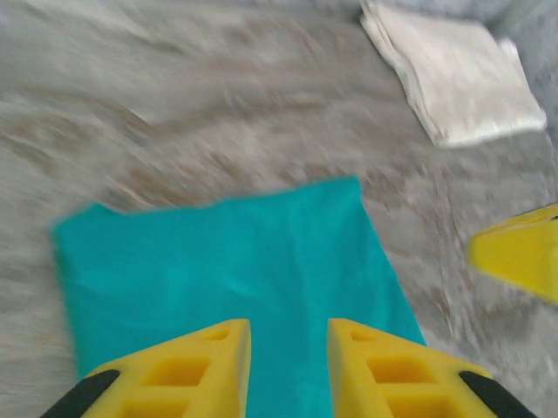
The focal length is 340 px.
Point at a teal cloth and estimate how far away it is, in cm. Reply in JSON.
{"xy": [291, 260], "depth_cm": 26.8}
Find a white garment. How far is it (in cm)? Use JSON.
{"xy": [464, 82], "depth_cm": 47.3}
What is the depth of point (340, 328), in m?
0.083
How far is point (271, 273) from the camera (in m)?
0.259
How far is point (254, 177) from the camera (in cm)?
29.4
